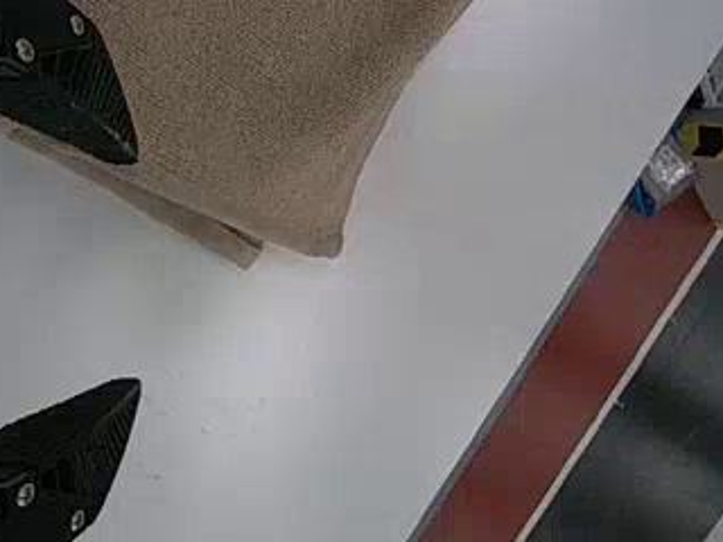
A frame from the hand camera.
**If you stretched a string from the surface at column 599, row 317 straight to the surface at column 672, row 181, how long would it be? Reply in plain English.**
I'd say 26.4 inches.

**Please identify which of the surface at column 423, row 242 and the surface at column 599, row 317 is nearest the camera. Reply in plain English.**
Pretty sure it's the surface at column 423, row 242.

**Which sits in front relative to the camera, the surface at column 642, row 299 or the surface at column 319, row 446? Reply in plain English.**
Should be the surface at column 319, row 446.

